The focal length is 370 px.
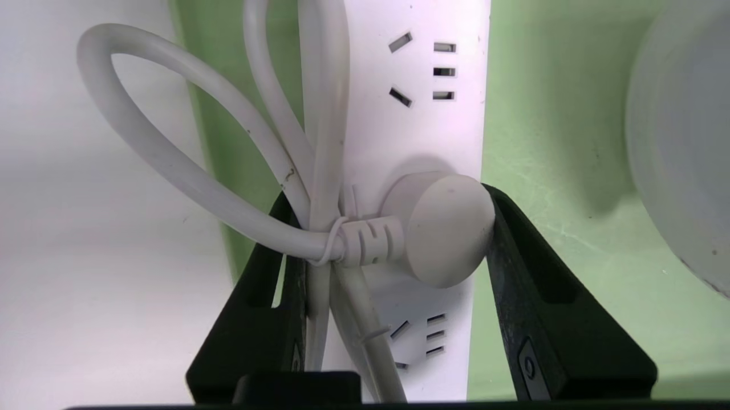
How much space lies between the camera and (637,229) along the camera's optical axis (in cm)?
16.5

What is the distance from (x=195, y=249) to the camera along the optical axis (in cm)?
16.6

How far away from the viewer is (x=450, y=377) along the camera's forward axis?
0.464ft

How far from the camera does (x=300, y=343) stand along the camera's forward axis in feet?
0.289

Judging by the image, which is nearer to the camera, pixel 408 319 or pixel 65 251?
pixel 408 319

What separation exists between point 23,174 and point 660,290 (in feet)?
0.960

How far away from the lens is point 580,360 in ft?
0.232

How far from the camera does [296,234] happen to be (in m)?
0.094

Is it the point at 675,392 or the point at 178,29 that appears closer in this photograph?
the point at 178,29

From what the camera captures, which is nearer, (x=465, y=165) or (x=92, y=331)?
(x=465, y=165)

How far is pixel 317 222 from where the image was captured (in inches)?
3.90

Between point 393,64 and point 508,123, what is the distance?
7.2 cm

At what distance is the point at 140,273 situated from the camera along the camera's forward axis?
0.551ft

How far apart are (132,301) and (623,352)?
0.621ft

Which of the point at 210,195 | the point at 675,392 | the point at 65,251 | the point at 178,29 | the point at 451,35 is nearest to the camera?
the point at 210,195

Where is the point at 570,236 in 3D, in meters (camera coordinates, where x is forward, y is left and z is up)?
(0.165, -0.093, -0.013)

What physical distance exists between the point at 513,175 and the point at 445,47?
0.072 metres

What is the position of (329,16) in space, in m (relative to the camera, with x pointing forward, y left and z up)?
(0.090, 0.009, 0.047)

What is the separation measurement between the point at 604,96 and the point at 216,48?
0.521 feet

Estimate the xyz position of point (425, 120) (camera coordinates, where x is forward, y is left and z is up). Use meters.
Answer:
(0.111, -0.018, 0.026)

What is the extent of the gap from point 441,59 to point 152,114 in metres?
0.119

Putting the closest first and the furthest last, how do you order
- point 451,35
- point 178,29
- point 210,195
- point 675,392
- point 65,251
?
1. point 210,195
2. point 451,35
3. point 178,29
4. point 65,251
5. point 675,392

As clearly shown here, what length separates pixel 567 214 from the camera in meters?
0.163
